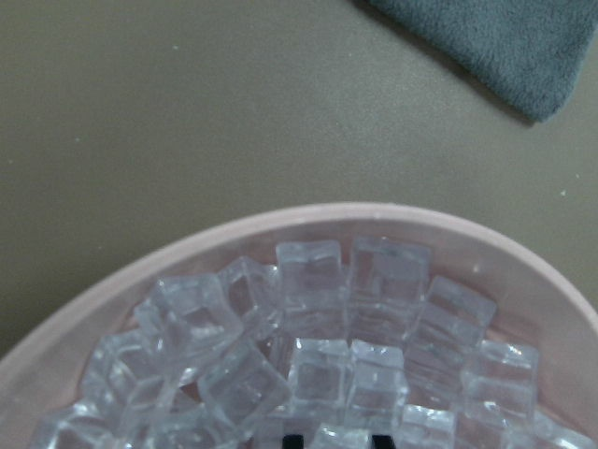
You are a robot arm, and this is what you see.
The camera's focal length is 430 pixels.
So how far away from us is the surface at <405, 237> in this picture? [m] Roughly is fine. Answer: Close to 0.21 m.
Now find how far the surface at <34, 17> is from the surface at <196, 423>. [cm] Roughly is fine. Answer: approx 16 cm
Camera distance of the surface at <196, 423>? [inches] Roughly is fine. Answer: 6 in.
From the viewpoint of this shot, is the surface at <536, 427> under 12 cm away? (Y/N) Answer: N
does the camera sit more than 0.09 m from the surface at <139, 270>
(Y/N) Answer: Y
